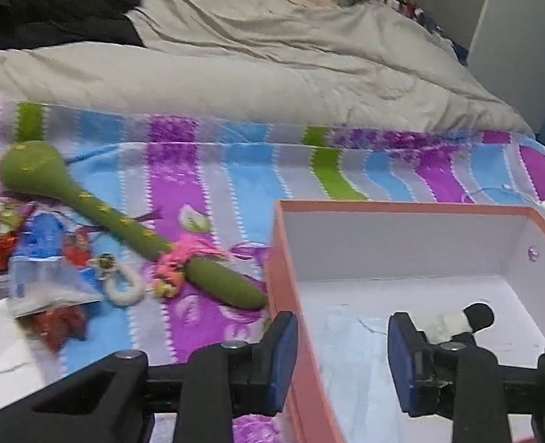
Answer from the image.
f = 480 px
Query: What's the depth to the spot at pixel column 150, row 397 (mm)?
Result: 92 millimetres
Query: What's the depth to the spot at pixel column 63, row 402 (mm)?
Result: 80 millimetres
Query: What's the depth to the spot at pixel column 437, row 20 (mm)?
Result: 2030 millimetres
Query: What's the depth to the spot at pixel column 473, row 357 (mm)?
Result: 92 millimetres
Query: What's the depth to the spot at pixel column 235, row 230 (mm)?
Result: 622 millimetres
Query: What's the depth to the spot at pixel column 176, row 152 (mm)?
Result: 706 millimetres
